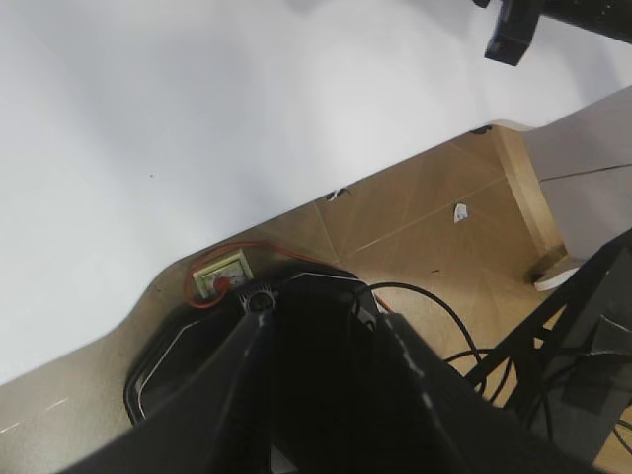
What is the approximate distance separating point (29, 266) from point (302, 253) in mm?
922

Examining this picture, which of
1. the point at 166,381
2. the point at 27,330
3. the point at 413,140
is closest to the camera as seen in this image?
the point at 27,330

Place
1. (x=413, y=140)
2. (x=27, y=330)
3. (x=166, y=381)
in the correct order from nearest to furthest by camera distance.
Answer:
(x=27, y=330), (x=413, y=140), (x=166, y=381)

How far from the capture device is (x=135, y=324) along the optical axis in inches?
41.57

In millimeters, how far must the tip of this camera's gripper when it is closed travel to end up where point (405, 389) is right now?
37

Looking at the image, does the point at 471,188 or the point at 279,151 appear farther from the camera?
the point at 471,188

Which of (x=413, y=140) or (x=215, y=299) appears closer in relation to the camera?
(x=413, y=140)

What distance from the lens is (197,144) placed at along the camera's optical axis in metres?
0.346

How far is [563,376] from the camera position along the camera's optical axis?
0.529m

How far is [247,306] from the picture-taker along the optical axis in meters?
0.975

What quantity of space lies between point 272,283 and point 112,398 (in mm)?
409

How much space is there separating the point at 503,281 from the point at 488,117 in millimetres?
1107

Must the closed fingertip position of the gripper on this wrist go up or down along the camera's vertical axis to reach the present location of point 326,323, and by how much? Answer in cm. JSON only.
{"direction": "down", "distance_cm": 16.9}

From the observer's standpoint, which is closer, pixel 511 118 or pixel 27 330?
pixel 27 330

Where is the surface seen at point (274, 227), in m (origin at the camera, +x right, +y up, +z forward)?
(-0.103, -0.016, 1.186)

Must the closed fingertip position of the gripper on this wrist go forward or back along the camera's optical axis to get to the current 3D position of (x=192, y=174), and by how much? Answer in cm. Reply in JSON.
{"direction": "forward", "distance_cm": 22.3}

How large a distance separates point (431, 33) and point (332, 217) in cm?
84.3

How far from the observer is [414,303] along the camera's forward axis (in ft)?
4.368

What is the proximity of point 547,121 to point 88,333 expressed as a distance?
0.438m

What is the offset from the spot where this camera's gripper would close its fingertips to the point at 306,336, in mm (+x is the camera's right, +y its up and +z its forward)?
(-20, -187, 803)

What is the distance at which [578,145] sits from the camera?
1270mm

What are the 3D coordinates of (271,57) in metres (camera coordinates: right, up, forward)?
(-0.034, 0.123, 0.368)

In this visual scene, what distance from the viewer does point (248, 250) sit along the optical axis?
115.5 cm

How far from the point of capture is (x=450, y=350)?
1.372 meters

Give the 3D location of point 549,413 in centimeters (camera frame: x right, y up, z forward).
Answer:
(24.8, -20.4, 52.1)

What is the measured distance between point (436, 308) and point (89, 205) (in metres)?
1.174

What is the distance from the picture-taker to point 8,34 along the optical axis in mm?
304
